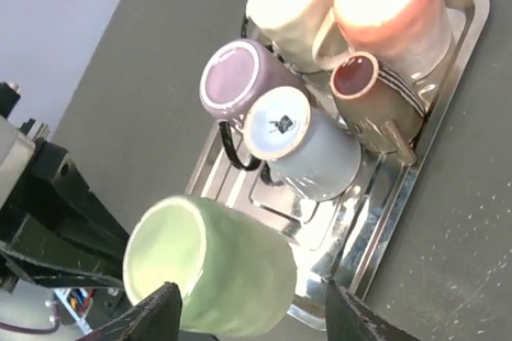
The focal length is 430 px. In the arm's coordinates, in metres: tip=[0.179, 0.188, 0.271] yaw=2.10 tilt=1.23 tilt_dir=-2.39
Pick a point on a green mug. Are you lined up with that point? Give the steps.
Green mug: at (231, 265)
Spot straight below the gripper: (419, 333)
Offset right in the picture ≈ -0.065 m
Offset up in the picture ≈ 0.031 m
Picture right, in the arm's axes = (cos(yaw), sin(yaw)) = (cos(2.10), sin(2.10)) = (-0.505, 0.863)
Picture up, in the arm's axes = (-sin(yaw), cos(yaw)) = (-0.863, -0.505)
Move = offset right × picture right + offset up × picture up = -0.065 × (-0.505, 0.863) + 0.031 × (-0.863, -0.505) = (0.006, -0.072) m
New position = tip + move = (0.179, 0.188) + (0.006, -0.072) = (0.185, 0.116) m
Length of the move = √(0.006² + (-0.072)²) = 0.072 m
Lined up (within 0.02 m)? 0.072 ≥ 0.02, so no
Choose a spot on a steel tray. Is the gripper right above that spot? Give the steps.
Steel tray: at (337, 235)
Spot straight below the gripper: (419, 333)
Offset right in the picture ≈ -0.068 m
Offset up in the picture ≈ 0.094 m
Picture right, in the arm's axes = (cos(yaw), sin(yaw)) = (cos(2.10), sin(2.10)) = (-0.505, 0.863)
Picture up, in the arm's axes = (-sin(yaw), cos(yaw)) = (-0.863, -0.505)
Move = offset right × picture right + offset up × picture up = -0.068 × (-0.505, 0.863) + 0.094 × (-0.863, -0.505) = (-0.047, -0.106) m
New position = tip + move = (0.179, 0.188) + (-0.047, -0.106) = (0.132, 0.082) m
Length of the move = √((-0.047)² + (-0.106)²) = 0.116 m
Lined up (within 0.02 m)? 0.116 ≥ 0.02, so no
